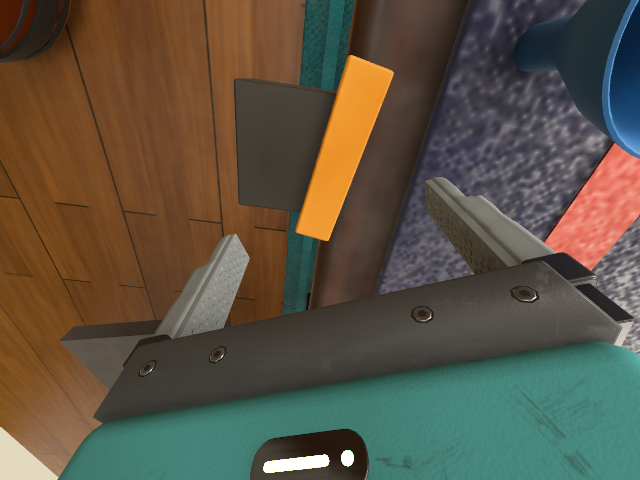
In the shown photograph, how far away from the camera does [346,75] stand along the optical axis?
159 millimetres

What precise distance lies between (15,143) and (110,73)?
506 millimetres

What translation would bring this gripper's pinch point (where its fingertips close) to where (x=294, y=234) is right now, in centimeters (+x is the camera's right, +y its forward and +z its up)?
(-11.7, 97.6, 1.4)

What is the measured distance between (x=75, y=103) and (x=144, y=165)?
0.878 ft

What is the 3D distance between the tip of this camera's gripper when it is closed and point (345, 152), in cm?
6.2

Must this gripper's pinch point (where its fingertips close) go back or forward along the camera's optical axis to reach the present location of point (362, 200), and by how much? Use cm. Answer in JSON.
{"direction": "forward", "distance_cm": 11.0}

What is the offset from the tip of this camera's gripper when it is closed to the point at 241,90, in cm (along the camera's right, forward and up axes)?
(-5.7, 1.8, 8.8)

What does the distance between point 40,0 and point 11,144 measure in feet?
2.024

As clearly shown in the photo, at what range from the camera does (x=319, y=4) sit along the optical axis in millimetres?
727

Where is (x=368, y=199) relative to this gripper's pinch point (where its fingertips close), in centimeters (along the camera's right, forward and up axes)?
(4.4, 11.0, 3.1)

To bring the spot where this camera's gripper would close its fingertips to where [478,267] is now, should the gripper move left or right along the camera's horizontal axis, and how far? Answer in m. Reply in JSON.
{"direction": "right", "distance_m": 0.054}

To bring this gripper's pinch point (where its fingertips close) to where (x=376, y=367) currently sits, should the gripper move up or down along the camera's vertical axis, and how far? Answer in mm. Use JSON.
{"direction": "down", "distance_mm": 35}

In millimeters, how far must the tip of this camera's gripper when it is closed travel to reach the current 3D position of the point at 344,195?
56

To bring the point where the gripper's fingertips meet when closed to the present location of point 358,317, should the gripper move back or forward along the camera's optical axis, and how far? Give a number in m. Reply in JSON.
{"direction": "back", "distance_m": 0.091}

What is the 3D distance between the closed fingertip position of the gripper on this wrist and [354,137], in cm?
6.8

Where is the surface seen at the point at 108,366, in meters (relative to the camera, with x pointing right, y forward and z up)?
(-0.751, 0.918, -0.449)

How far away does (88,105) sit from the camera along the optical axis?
2.926ft

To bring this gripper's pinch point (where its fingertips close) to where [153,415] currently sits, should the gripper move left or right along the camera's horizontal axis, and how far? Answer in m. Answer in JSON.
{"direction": "left", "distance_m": 0.042}

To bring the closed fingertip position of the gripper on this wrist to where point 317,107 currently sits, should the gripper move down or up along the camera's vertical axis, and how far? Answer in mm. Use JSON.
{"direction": "up", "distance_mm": 79}

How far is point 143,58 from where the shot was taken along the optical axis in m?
0.817
